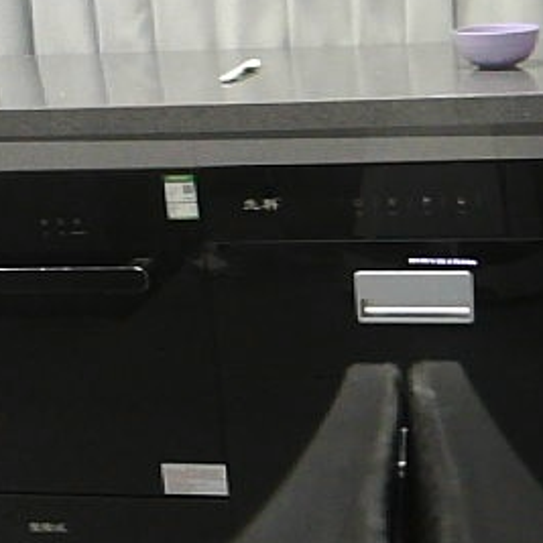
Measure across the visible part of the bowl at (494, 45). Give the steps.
Actual size ≈ 11.7 cm
Edge pixels: (454, 45), (533, 45)
Size in the image = 533 - 454 = 79 px
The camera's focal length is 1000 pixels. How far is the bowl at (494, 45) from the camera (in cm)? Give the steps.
Distance = focal length · actual size / size in the image = 1000 · 11.7 / 79 = 148.1 cm
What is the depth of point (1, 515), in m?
1.571
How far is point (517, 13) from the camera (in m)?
1.884
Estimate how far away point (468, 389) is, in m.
0.109
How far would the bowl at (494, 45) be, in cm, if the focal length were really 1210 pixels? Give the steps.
Distance = focal length · actual size / size in the image = 1210 · 11.7 / 79 = 179.2 cm
